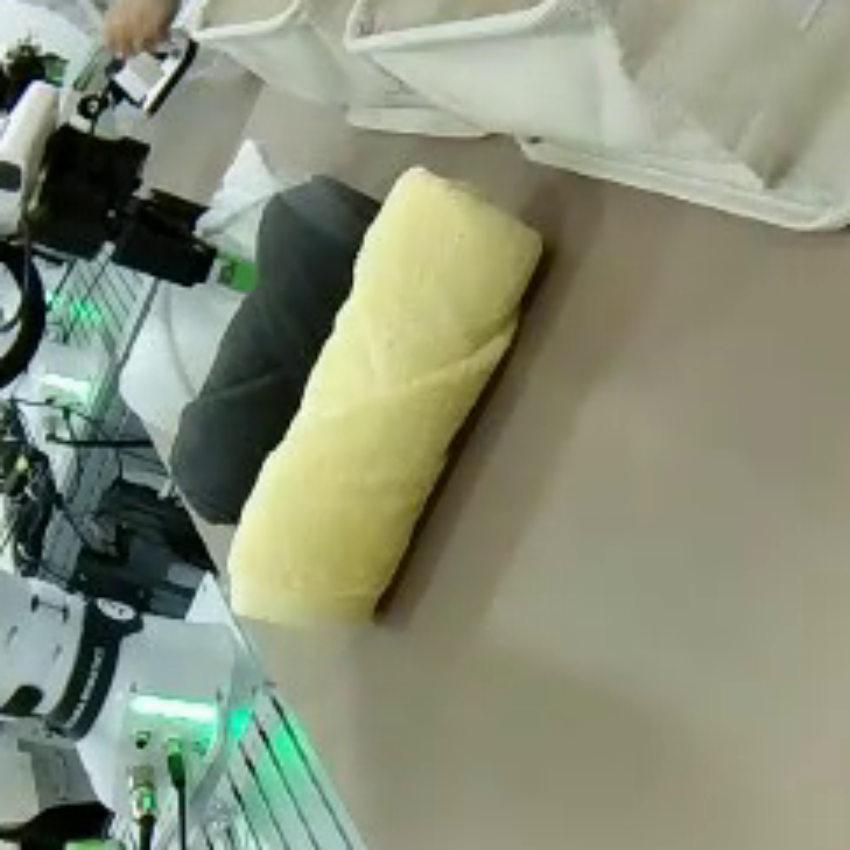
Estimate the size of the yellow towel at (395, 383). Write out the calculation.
True size ≈ 21.1 cm
Edge pixels: (289, 621), (478, 199)
Size in pixels = √((478 - 289)² + (621 - 199)²) = 462 px
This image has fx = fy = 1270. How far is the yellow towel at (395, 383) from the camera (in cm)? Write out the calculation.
Depth = focal length × true size / size in pixels = 1270 × 21.1 / 462 = 58.0 cm
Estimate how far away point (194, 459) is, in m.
0.726
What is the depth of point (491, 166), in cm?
67.2
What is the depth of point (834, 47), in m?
0.395
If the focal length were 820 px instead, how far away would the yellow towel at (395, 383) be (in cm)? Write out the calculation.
Depth = focal length × true size / size in pixels = 820 × 21.1 / 462 = 37.5 cm
